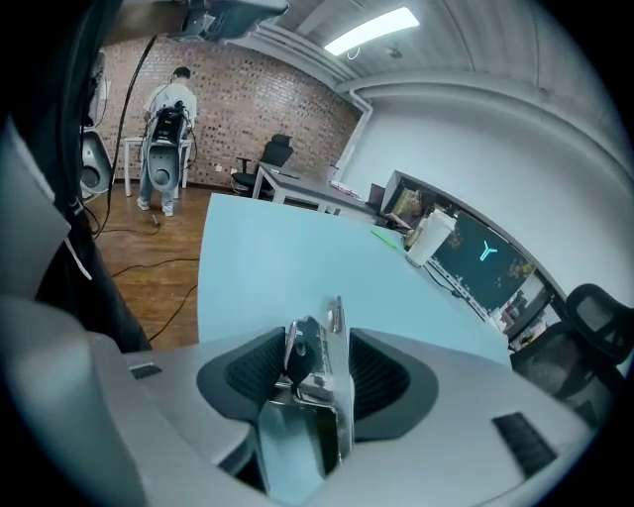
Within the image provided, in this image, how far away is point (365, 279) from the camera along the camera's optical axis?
263mm

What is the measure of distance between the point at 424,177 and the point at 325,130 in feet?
6.023

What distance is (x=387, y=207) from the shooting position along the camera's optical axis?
87.82 inches

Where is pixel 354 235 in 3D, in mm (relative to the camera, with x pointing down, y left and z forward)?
(-46, -116, 444)

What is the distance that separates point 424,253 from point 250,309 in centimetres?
50.0

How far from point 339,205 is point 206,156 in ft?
7.153

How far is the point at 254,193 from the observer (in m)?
1.331

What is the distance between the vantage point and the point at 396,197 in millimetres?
2139

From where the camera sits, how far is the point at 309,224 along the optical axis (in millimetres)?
373

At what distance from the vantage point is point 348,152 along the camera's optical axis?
225.4cm

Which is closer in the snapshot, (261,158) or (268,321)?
(268,321)

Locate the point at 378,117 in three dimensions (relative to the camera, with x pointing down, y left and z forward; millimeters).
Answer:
(-2270, -1073, 1928)

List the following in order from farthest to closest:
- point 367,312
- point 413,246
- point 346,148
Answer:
point 346,148
point 413,246
point 367,312

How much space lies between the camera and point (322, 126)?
7.090 ft

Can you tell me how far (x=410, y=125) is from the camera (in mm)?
1571

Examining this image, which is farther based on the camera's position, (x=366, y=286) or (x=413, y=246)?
(x=413, y=246)

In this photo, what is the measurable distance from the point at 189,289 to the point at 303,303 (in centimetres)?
105.8

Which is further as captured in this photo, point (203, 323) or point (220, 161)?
point (220, 161)

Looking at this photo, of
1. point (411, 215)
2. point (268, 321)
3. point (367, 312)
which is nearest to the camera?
point (268, 321)

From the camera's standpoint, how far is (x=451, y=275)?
49.1 cm

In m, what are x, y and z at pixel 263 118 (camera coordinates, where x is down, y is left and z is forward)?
(-1.962, 0.786, 1.716)

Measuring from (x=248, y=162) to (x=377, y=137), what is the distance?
7.026ft

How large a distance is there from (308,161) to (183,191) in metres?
2.115
